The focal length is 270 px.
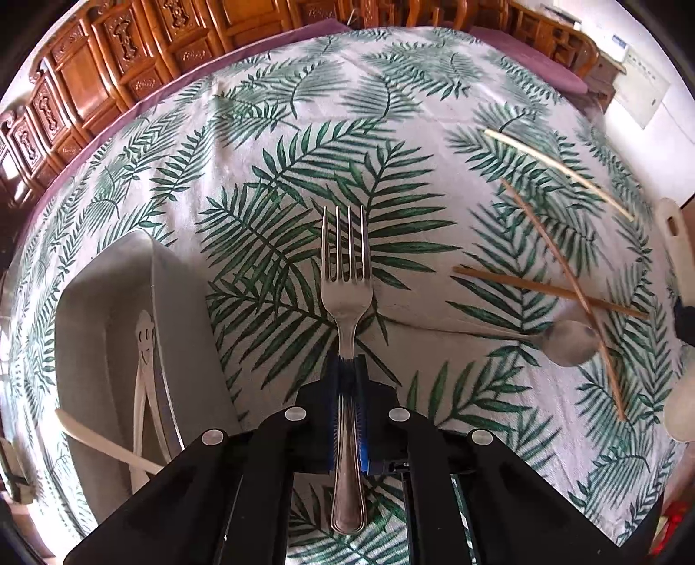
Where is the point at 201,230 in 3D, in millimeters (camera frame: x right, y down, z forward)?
(-106, -48, 170)

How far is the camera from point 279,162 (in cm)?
18.4

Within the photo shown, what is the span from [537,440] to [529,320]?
0.073 metres

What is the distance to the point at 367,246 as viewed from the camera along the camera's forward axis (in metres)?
0.154

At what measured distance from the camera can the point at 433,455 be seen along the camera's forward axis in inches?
2.38

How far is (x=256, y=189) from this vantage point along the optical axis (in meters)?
0.177

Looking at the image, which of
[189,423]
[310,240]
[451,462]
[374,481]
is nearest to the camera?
[451,462]

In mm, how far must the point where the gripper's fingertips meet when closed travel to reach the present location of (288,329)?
38

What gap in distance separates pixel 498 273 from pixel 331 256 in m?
0.102

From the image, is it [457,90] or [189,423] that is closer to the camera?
[189,423]

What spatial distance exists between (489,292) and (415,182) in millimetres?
88

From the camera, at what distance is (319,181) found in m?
0.173

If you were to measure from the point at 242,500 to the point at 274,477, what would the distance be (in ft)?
0.037

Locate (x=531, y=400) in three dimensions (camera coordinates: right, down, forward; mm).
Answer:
(105, 60, 118)

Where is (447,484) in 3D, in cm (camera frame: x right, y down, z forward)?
(2.4, 4.6, 5.0)

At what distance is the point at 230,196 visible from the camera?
0.177 meters

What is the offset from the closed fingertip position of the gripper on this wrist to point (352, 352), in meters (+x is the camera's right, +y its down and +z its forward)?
(0.003, -0.006, 0.002)

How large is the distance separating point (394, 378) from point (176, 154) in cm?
28.8

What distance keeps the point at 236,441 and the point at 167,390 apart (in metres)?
0.040

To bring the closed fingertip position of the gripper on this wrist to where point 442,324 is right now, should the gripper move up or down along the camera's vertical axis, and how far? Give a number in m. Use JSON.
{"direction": "up", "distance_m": 0.019}

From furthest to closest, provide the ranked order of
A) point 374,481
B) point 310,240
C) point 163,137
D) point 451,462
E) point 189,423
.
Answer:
point 163,137
point 310,240
point 374,481
point 189,423
point 451,462

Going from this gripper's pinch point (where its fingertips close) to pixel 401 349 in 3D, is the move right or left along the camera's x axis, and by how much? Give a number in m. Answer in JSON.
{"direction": "right", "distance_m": 0.028}

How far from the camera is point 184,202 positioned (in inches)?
7.18

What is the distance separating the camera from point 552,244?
0.476 feet

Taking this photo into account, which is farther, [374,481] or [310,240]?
[310,240]

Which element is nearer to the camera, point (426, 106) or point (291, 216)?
point (291, 216)

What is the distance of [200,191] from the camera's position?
18.4cm
